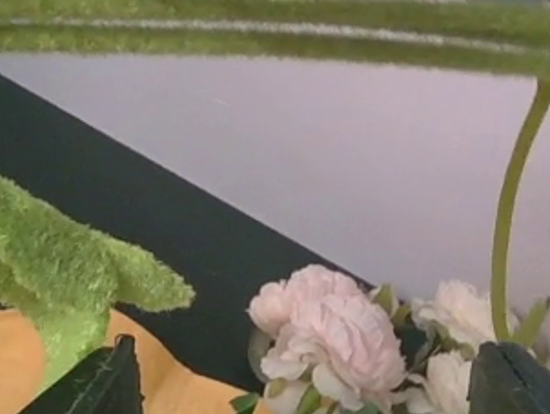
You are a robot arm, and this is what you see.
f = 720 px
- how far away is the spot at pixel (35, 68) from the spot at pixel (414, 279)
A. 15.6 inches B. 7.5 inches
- A
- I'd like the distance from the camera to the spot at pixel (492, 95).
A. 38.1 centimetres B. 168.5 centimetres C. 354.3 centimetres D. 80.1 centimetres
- A
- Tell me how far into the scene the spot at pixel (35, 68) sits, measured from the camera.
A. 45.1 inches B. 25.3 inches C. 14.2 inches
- B
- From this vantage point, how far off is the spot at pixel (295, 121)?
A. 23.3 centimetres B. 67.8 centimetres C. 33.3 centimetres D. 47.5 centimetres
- D
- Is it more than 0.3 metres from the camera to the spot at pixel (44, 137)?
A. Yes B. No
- A
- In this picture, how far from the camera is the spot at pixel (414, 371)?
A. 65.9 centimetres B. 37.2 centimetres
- B
